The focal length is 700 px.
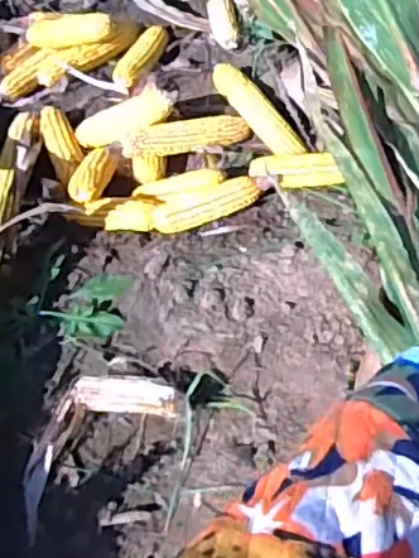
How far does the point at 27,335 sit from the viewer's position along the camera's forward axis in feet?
3.367

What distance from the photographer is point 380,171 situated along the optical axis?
3.137ft

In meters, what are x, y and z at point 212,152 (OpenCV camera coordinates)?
(0.005, -0.208, 1.145)

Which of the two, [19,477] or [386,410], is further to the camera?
[19,477]

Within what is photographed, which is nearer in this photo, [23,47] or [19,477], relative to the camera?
[19,477]

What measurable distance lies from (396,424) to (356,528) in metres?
0.051

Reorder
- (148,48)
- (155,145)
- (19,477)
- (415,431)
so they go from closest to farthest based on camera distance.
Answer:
(415,431) < (19,477) < (155,145) < (148,48)

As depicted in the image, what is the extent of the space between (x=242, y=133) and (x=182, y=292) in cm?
33.6

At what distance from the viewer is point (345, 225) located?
1.017 m

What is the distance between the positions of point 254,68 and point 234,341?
0.531 metres

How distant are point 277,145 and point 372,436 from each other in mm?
862

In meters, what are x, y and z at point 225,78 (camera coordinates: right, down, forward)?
(0.026, -0.343, 1.180)

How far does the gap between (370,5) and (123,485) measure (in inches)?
24.07

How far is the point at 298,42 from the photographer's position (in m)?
1.173

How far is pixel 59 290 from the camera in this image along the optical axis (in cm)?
104.0

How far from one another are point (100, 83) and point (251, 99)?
30.1cm

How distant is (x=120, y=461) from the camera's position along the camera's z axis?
2.957 ft

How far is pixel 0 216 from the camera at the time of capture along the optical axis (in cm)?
110.7

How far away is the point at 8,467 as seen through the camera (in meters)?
0.913

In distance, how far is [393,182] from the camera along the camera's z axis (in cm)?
92.4

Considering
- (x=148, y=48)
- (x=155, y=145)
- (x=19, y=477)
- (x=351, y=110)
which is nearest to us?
(x=19, y=477)

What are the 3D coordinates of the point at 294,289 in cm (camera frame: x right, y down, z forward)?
(11.4, 1.3, 93.8)
